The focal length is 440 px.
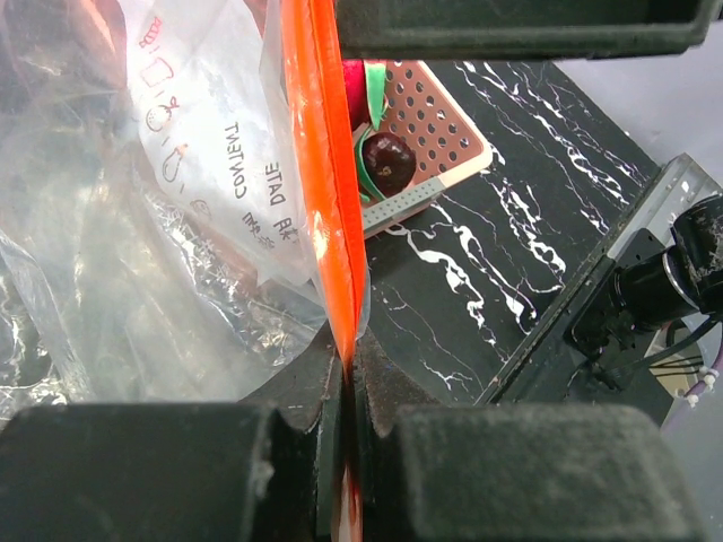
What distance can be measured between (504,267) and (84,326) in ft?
1.094

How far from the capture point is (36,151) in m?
0.190

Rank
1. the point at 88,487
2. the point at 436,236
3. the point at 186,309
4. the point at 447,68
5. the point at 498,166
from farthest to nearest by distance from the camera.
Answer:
the point at 447,68, the point at 498,166, the point at 436,236, the point at 186,309, the point at 88,487

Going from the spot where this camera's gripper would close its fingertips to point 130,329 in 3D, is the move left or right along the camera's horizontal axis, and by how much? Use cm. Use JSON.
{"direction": "left", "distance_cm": 8.6}

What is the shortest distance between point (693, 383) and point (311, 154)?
497 mm

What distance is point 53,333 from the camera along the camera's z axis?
0.569ft

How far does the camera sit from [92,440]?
3.2cm

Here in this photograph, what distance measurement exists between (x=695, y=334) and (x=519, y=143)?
0.824 feet

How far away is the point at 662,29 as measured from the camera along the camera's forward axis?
0.307 ft

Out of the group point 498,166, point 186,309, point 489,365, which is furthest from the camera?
point 498,166

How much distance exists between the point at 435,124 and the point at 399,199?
11.0cm

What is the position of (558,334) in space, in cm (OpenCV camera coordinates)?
(18.2, 5.4, 39.0)

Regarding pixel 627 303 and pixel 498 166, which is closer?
pixel 627 303

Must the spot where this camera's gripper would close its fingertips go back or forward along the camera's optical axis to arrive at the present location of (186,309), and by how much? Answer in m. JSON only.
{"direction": "forward", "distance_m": 0.020}

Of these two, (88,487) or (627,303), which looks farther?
(627,303)

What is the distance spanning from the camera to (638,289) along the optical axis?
15.76 inches

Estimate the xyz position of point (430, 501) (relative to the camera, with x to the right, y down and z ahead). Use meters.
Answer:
(0.005, 0.015, 0.029)

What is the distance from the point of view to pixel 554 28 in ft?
0.325

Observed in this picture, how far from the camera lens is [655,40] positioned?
0.094 metres

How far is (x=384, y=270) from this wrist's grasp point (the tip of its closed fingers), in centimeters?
20.9

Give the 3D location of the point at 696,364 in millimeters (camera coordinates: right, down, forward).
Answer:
(340, 89, 433)

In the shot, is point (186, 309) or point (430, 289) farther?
point (430, 289)

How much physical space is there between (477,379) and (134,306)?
0.257 meters

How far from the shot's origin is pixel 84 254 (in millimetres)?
181

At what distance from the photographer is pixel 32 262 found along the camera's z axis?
0.587 feet

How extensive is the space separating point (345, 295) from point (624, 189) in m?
0.552

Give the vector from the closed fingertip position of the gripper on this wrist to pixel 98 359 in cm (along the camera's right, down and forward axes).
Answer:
(-9.8, 1.5, 2.4)
